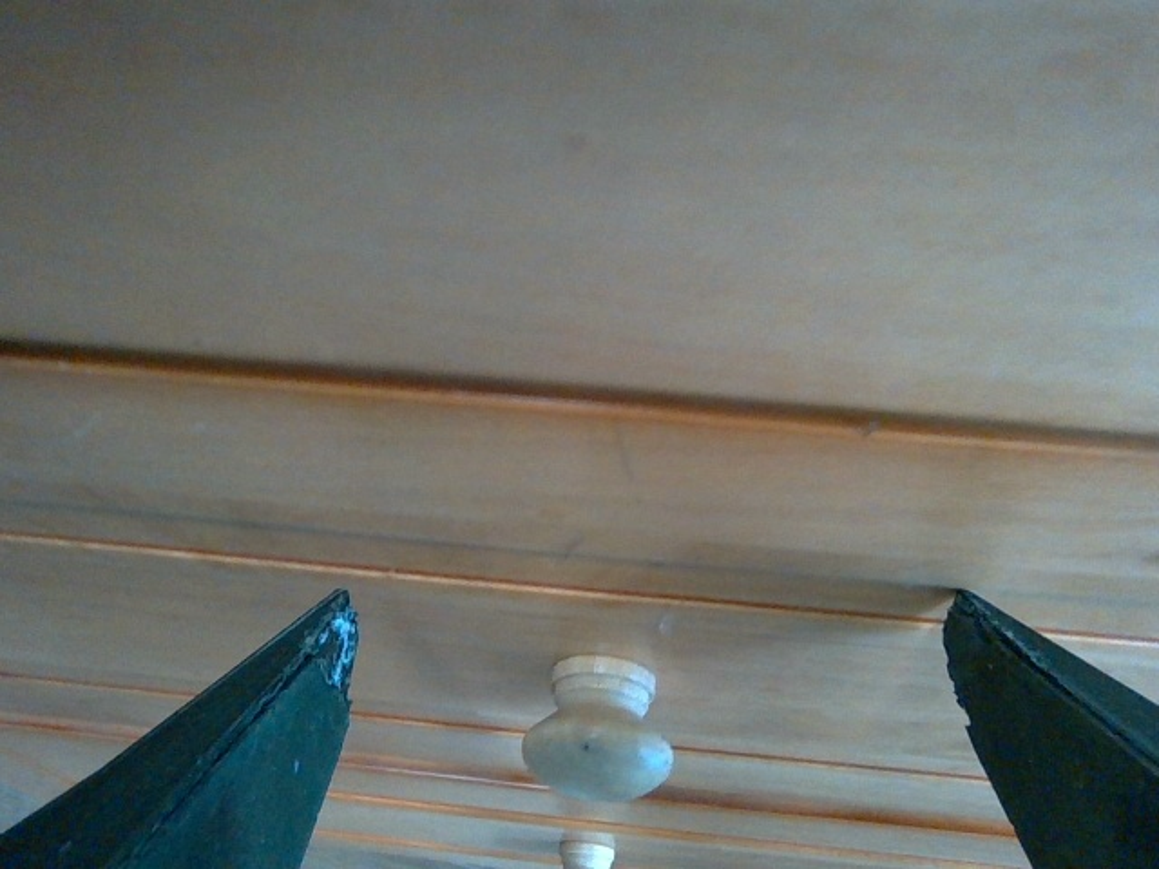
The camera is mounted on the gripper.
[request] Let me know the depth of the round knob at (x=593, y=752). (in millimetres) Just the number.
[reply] 112
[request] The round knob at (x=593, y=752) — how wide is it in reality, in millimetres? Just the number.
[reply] 19
